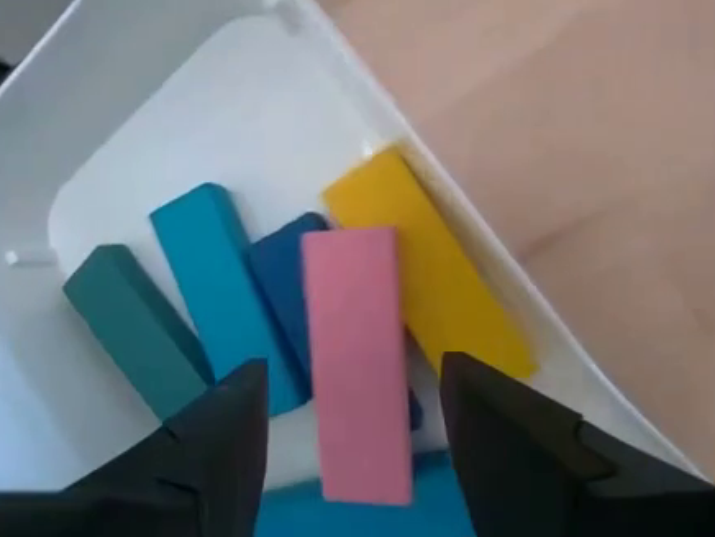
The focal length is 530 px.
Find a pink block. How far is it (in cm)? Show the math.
Pixel: (356, 348)
Opposite edges: (348, 231), (369, 503)
Apparent size = √((369 − 348)² + (503 − 231)²) = 273 px
True size ≈ 7.5 cm
Distance = focal length × true size / apparent size = 530 × 7.5 / 273 = 14.6 cm
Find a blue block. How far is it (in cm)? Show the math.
Pixel: (200, 234)
Opposite edges: (184, 194), (275, 414)
Apparent size = √((275 − 184)² + (414 − 194)²) = 238 px
True size ≈ 7.6 cm
Distance = focal length × true size / apparent size = 530 × 7.6 / 238 = 16.9 cm
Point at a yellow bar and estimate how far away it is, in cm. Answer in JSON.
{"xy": [459, 322], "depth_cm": 14.6}
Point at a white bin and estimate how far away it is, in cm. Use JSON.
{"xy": [174, 92], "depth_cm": 18.6}
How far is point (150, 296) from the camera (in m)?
0.18
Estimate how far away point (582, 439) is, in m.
0.07
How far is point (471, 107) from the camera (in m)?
0.16
